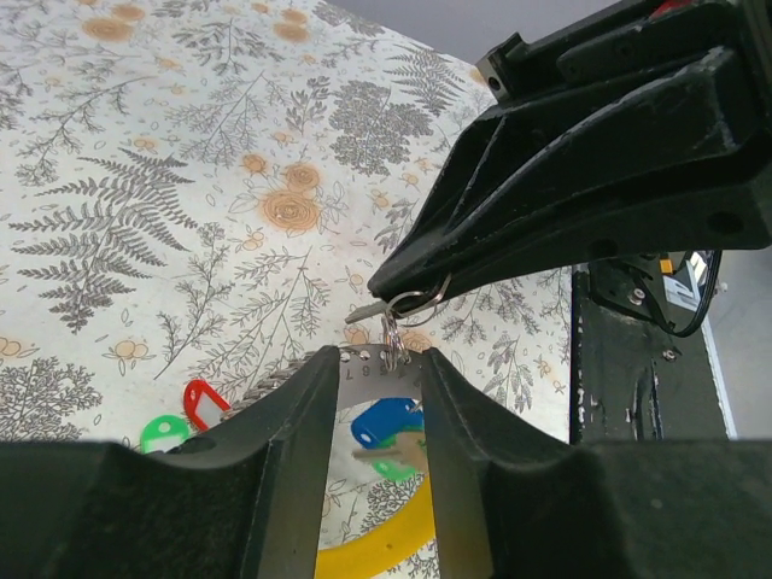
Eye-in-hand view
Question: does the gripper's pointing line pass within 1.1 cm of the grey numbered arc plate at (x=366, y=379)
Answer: No.

